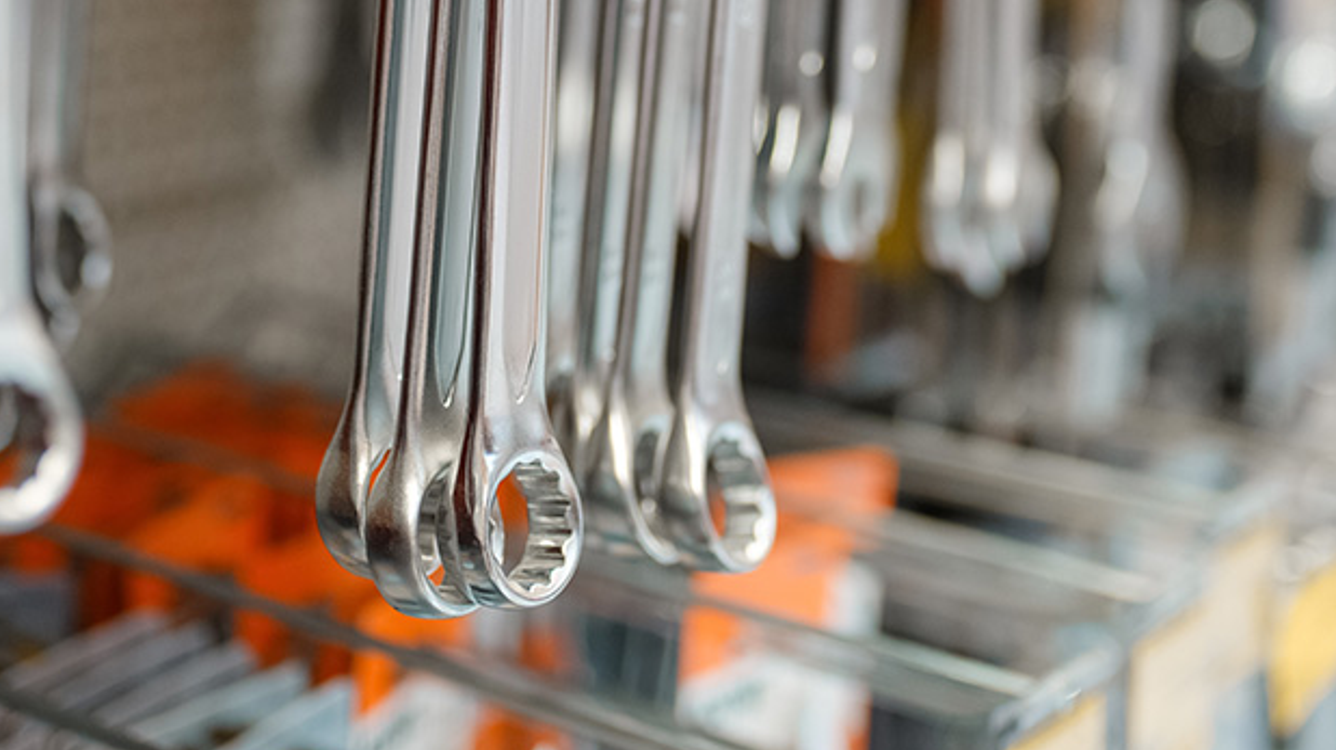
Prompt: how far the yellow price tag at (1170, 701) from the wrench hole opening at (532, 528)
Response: 266 mm or so.

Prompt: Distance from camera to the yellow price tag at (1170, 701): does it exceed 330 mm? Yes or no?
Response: Yes

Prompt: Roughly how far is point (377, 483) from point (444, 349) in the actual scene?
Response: About 24 mm apart.

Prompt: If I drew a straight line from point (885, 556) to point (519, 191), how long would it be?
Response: Approximately 279 mm.

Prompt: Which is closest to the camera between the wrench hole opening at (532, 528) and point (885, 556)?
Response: Closer: the wrench hole opening at (532, 528)

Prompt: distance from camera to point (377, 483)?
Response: The depth is 448 mm.

